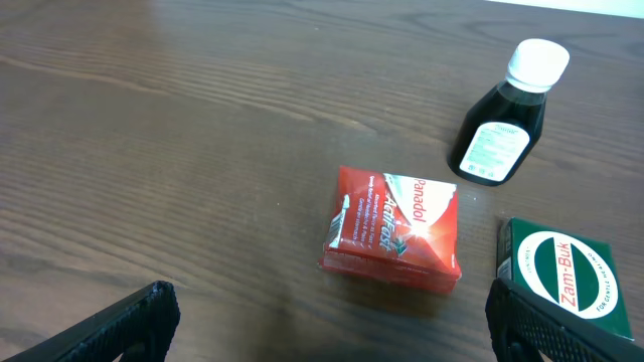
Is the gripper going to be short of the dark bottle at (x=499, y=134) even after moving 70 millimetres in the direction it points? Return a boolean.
true

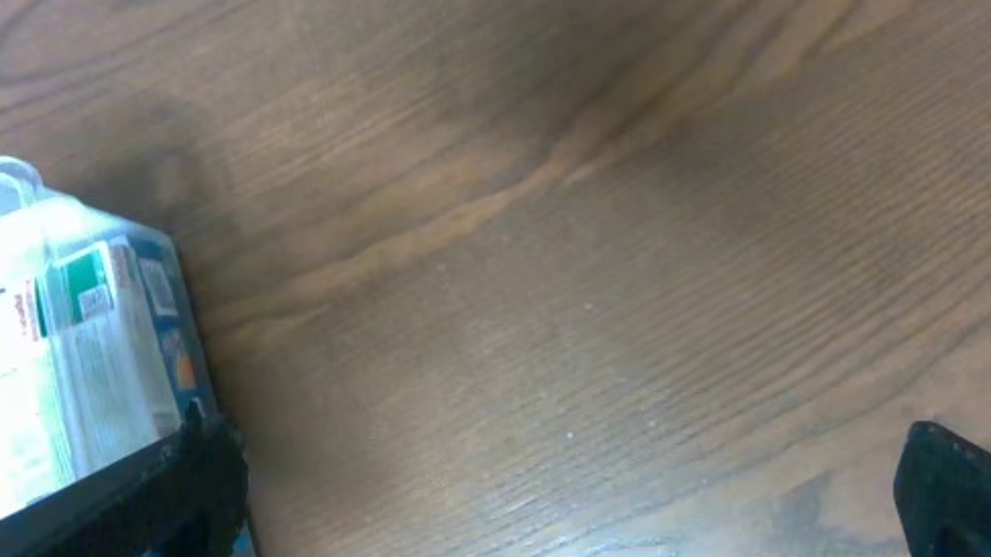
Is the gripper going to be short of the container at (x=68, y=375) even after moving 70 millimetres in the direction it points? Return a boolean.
true

